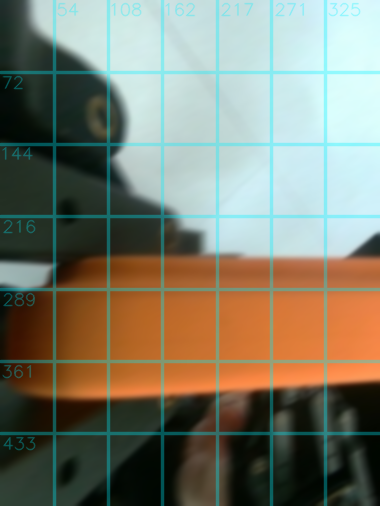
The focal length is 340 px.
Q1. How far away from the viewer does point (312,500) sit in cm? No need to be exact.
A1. 16

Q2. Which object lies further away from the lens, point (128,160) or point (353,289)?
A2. point (128,160)

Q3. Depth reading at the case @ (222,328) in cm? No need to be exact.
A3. 6

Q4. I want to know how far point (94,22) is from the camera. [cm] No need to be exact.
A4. 17

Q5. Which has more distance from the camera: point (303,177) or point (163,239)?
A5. point (303,177)

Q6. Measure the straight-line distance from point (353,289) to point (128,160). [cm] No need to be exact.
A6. 20

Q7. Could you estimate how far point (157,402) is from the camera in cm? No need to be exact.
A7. 8

